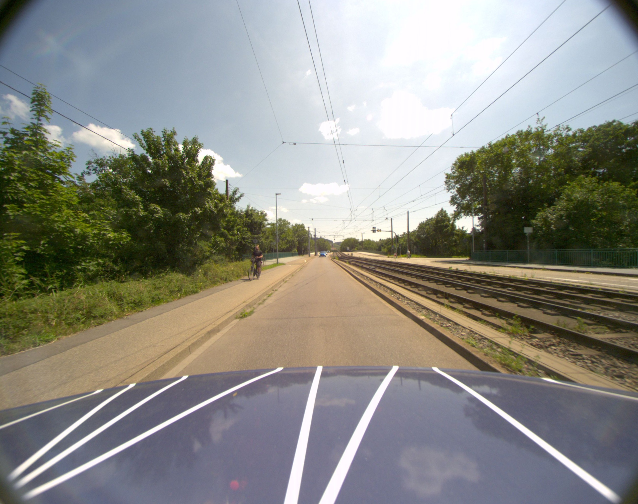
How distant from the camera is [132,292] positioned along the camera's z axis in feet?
18.5

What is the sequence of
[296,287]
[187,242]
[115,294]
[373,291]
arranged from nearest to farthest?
[115,294], [373,291], [187,242], [296,287]

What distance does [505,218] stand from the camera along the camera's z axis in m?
26.1

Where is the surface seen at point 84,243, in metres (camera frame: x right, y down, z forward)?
(-5.68, -0.27, 5.41)

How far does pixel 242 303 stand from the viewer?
22.7 ft

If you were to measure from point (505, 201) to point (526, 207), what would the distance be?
11.3ft

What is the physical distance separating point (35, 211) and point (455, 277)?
15076 mm

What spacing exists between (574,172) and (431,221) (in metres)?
29.6

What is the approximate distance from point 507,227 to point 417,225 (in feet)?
117

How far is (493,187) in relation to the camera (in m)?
29.3

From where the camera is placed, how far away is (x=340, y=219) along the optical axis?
29733 millimetres

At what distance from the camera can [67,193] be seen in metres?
5.51

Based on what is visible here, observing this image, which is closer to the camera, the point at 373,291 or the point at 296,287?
the point at 373,291

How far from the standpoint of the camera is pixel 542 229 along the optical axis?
71.0 feet

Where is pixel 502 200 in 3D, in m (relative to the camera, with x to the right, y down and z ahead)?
(21.11, -6.28, 25.89)

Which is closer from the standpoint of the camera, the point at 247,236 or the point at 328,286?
the point at 328,286

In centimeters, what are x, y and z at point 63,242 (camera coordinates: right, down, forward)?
(-589, -28, 514)

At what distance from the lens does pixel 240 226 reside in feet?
95.7

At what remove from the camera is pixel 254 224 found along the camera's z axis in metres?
32.7

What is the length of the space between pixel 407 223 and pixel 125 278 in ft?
181

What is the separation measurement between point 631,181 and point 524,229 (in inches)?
521

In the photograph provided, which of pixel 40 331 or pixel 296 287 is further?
pixel 296 287

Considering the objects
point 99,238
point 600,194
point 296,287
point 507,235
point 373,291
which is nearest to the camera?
point 99,238
